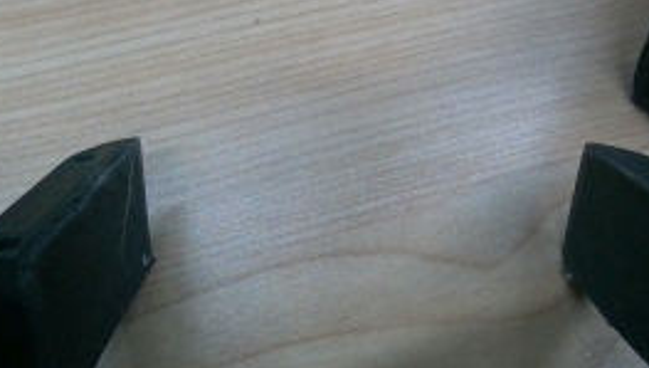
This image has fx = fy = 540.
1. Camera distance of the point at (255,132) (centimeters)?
11.3 cm.
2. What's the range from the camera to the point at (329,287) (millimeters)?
101 mm.
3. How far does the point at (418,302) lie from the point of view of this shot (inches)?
3.9 in.
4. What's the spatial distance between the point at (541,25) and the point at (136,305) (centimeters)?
10.8 cm.
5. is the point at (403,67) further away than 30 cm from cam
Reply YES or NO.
NO.
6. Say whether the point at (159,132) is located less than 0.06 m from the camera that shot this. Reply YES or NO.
NO.
